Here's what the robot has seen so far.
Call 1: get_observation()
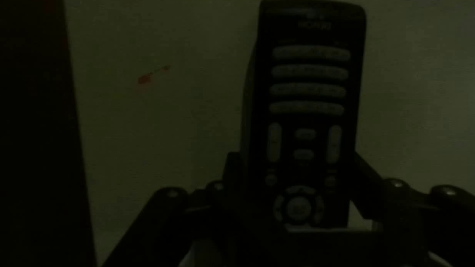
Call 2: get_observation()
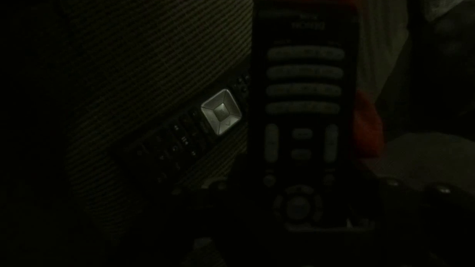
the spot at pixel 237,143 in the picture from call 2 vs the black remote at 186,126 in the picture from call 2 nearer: The black remote at 186,126 in the picture from call 2.
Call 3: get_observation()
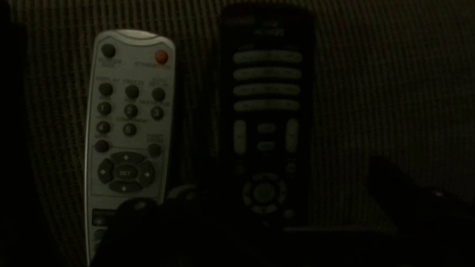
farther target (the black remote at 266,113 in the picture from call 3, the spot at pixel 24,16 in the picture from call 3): The spot at pixel 24,16 in the picture from call 3.
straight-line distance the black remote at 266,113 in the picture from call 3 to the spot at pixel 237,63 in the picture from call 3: 3 cm.
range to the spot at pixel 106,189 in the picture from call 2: 25 cm.
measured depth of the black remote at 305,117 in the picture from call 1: 13 cm.
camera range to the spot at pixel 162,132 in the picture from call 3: 16 cm.
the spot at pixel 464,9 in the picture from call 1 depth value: 15 cm.
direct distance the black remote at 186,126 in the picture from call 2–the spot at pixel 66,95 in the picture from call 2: 10 cm.
